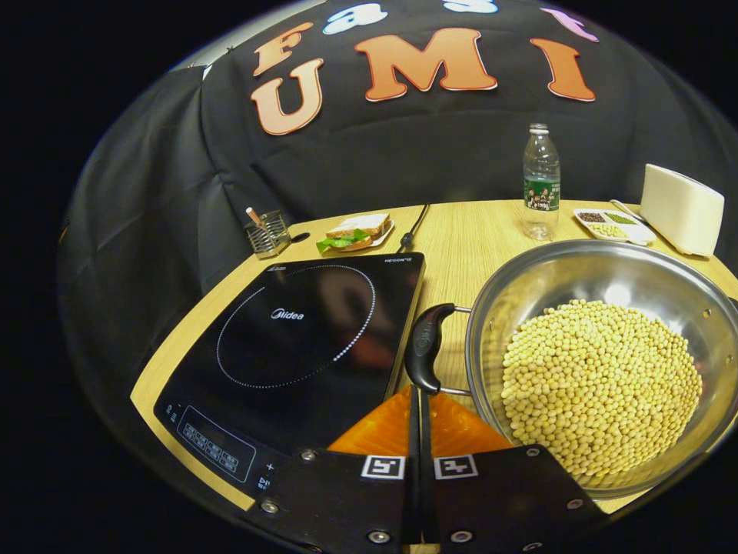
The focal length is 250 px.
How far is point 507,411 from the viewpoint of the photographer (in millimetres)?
126

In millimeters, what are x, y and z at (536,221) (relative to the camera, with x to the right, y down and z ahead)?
(258, -104, 313)

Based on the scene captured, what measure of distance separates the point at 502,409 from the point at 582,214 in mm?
470

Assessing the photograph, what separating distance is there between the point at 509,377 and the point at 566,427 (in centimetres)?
6.7

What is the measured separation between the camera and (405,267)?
0.266 meters

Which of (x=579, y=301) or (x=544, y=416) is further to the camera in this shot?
(x=579, y=301)

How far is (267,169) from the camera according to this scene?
720mm

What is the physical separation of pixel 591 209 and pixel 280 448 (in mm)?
648

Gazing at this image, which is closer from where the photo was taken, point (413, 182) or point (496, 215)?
point (496, 215)

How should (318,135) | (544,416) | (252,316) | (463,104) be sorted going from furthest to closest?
(318,135) → (463,104) → (252,316) → (544,416)

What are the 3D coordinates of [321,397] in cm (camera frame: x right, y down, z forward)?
(-3.6, 9.1, 14.7)

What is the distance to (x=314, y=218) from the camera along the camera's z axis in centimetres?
79.5

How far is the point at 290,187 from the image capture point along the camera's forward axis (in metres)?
0.744

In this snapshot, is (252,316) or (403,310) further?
(252,316)

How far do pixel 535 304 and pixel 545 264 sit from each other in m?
0.045

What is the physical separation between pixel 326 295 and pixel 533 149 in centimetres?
36.1

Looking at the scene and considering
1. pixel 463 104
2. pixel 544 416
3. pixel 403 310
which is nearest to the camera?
pixel 544 416

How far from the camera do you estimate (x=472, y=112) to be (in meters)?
0.451

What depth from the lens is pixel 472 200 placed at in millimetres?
605

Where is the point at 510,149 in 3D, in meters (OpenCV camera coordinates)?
(0.344, -0.383, 0.479)

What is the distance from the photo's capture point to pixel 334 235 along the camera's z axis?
0.428m

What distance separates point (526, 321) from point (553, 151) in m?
0.292

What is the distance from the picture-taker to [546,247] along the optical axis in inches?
7.15
